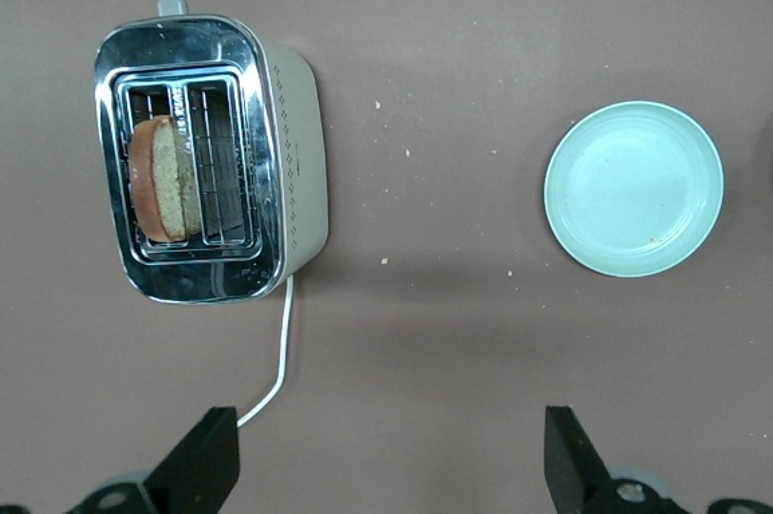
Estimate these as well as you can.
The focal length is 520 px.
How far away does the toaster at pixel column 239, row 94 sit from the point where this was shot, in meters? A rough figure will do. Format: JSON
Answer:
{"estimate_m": 0.43}
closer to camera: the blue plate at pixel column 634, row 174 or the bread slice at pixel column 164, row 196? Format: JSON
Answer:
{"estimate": "bread slice"}
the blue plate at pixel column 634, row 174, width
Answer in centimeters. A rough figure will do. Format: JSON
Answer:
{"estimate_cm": 20}
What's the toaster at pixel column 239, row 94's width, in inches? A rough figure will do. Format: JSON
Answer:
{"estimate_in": 8}
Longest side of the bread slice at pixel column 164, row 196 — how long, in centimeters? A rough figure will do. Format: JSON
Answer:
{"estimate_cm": 10}
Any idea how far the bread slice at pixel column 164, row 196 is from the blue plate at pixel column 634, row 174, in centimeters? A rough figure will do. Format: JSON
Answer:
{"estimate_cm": 48}
